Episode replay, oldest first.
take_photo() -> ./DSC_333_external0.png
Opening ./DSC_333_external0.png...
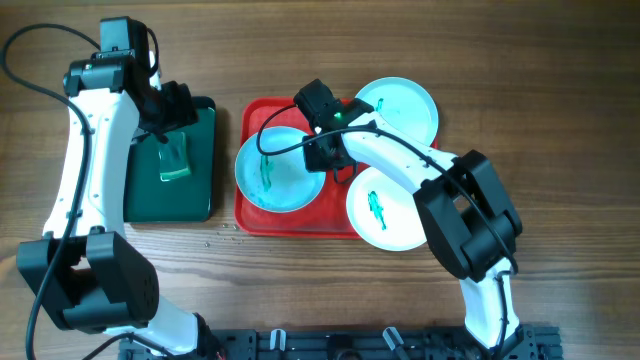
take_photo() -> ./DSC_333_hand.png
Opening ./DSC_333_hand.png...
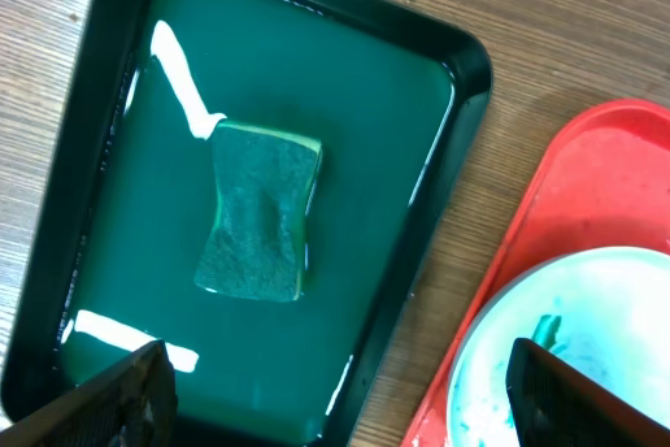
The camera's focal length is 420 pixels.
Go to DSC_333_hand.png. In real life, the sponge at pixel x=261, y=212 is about 9 centimeters long.
